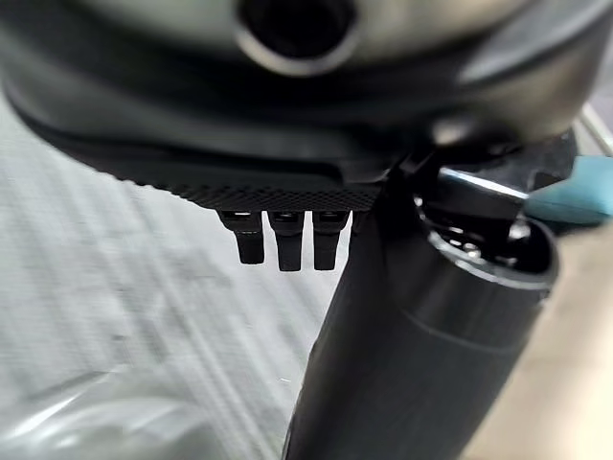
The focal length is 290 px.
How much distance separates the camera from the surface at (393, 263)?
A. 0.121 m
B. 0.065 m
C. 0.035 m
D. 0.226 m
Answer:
B.
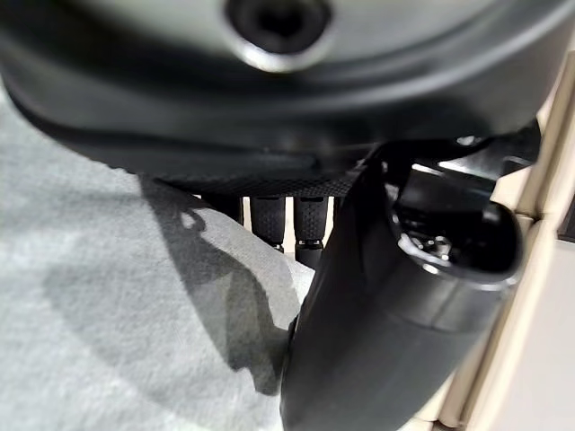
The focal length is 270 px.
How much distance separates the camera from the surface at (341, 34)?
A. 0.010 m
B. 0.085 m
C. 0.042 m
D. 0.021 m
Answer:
C.
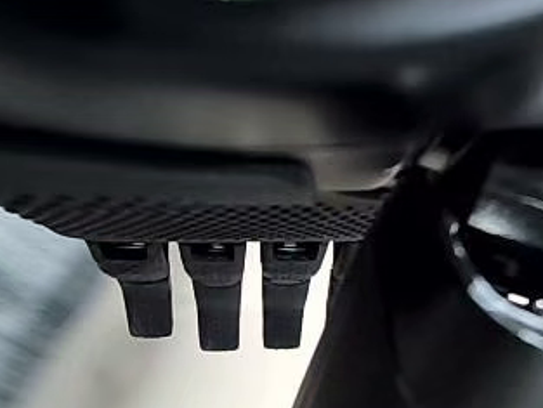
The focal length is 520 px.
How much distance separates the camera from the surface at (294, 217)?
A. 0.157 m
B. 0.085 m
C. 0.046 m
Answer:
B.
